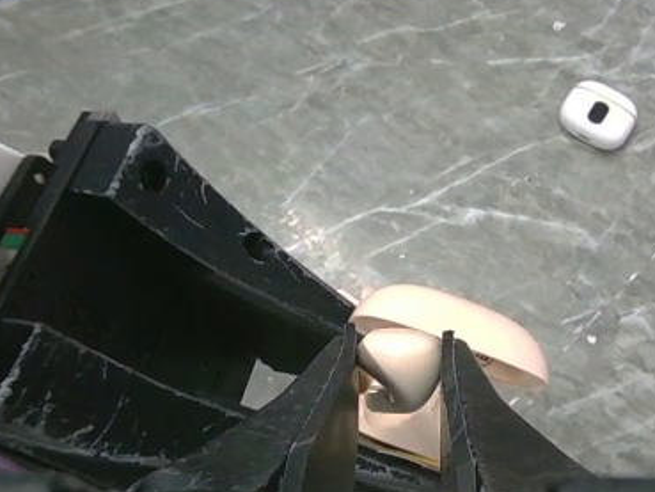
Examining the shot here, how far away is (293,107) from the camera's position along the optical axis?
545mm

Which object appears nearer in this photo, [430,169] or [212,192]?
[212,192]

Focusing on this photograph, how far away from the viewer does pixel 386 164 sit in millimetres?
519

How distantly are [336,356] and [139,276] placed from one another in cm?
6.7

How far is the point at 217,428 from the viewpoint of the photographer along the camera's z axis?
169mm

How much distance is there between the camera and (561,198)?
495mm

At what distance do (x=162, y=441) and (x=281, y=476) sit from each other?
8.4 centimetres

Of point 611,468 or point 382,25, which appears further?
point 382,25

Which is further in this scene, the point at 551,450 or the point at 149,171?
the point at 149,171

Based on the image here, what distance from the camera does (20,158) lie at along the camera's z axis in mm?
171

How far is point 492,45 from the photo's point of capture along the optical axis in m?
0.547

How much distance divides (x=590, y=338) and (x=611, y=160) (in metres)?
0.138

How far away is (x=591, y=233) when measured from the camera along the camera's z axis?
48.3 cm

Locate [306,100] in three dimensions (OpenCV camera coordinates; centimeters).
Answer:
(-1.5, -11.1, 54.5)

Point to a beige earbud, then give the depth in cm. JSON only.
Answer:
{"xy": [410, 357], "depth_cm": 14.7}

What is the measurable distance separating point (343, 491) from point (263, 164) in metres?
0.412

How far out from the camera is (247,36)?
0.572 metres

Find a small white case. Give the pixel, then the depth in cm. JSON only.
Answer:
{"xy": [597, 116], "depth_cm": 49.4}

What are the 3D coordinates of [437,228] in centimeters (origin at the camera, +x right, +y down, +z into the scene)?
(7.9, -1.3, 49.7)
